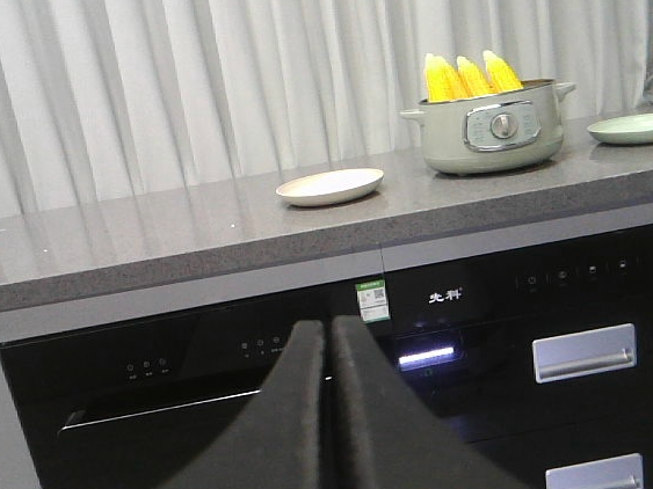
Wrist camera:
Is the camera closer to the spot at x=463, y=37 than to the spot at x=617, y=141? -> no
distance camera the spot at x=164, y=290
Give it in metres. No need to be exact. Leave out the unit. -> 0.9
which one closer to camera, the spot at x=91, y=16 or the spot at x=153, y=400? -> spot at x=153, y=400
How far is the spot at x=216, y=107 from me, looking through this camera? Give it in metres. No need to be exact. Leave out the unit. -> 1.4
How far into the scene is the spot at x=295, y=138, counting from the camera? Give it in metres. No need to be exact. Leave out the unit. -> 1.4
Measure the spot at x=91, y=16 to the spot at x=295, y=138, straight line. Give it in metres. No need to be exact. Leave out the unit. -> 0.6
